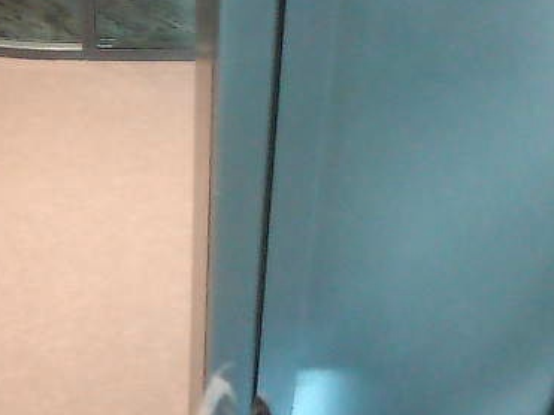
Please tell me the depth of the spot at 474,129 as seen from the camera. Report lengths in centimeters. 34.6 centimeters
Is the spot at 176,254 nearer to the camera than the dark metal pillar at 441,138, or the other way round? The dark metal pillar at 441,138
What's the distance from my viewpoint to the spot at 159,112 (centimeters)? 221.1 centimeters
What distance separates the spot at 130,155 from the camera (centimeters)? 196.9 centimeters
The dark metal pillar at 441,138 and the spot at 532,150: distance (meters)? 0.058 meters
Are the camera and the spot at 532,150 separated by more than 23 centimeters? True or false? True
